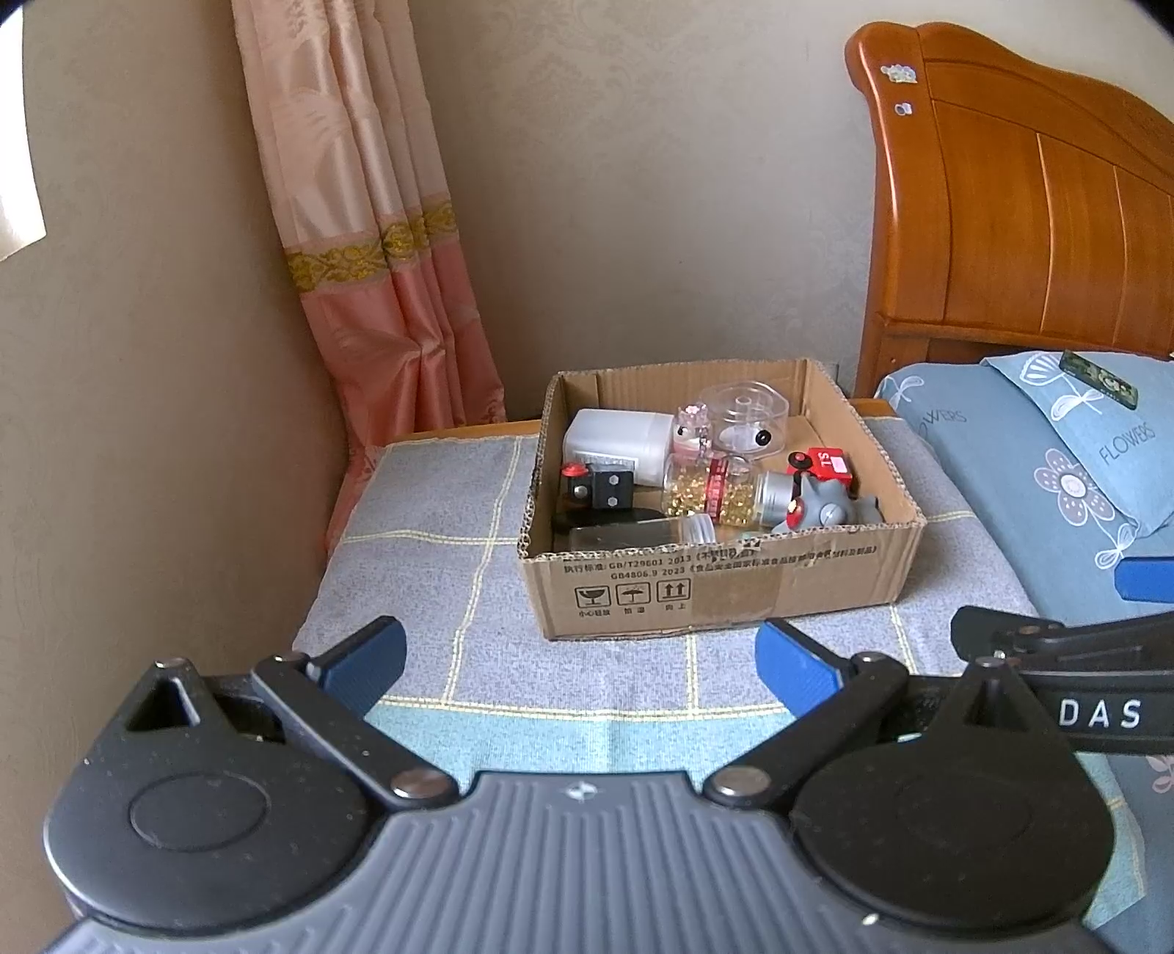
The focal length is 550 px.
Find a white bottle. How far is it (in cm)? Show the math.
Pixel: (633, 442)
Edges: (564, 436), (669, 451)
Size in the image = √((669 - 564)² + (451 - 436)²) = 106 px
Actual size ≈ 8.6 cm
Depth = focal length · actual size / size in the image = 550 · 8.6 / 106 = 44.6 cm
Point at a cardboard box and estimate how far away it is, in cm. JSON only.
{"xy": [679, 588], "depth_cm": 32.1}
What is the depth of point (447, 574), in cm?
41.1
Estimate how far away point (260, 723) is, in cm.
8.1
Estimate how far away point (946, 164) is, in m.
0.623
